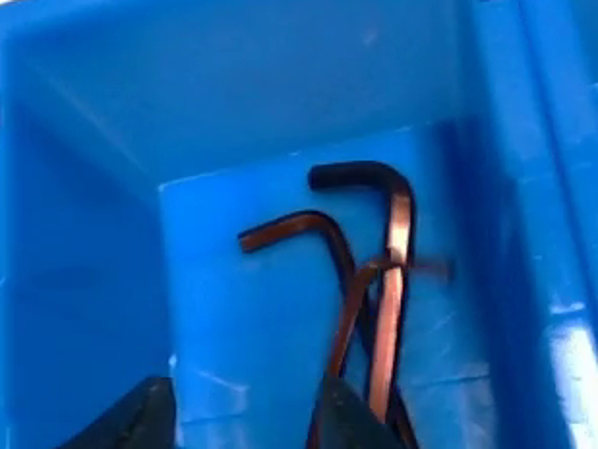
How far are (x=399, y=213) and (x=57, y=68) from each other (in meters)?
0.123

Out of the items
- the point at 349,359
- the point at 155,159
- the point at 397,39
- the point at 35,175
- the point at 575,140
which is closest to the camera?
the point at 575,140

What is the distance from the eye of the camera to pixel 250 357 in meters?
0.285

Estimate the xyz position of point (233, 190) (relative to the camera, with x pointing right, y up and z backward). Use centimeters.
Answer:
(-2.7, 1.3, -31.1)

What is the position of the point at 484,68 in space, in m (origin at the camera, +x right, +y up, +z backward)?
(0.044, 0.037, -0.188)

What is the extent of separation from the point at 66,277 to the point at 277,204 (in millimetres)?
100

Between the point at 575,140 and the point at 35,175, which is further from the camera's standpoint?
the point at 35,175

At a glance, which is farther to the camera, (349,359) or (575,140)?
(349,359)

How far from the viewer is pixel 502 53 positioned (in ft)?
0.608

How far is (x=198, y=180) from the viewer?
1.038ft

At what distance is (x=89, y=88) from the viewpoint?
25.1 cm

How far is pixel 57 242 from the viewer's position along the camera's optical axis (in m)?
0.229

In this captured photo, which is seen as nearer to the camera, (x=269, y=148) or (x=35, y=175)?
(x=35, y=175)

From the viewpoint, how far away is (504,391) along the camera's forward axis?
25.7cm

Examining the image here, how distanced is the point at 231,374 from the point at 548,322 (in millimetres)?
152

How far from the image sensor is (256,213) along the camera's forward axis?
0.305m

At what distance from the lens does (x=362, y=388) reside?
25.9cm

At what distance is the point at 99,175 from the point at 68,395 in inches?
3.41

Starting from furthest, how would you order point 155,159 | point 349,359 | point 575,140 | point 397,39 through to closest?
point 155,159, point 349,359, point 397,39, point 575,140

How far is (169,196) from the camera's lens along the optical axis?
317mm

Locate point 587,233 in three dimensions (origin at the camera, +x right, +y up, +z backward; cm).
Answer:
(6.2, -0.2, -16.4)

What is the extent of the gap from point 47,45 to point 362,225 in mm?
129
